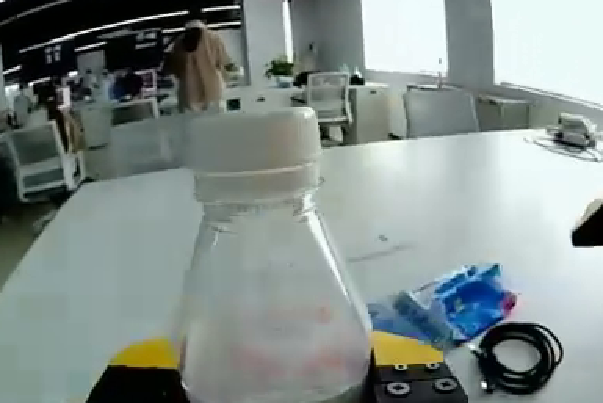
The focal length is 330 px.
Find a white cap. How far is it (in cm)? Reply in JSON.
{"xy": [245, 156], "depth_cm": 6.8}
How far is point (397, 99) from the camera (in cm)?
330.8
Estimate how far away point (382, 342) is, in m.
0.092
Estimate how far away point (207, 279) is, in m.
0.075
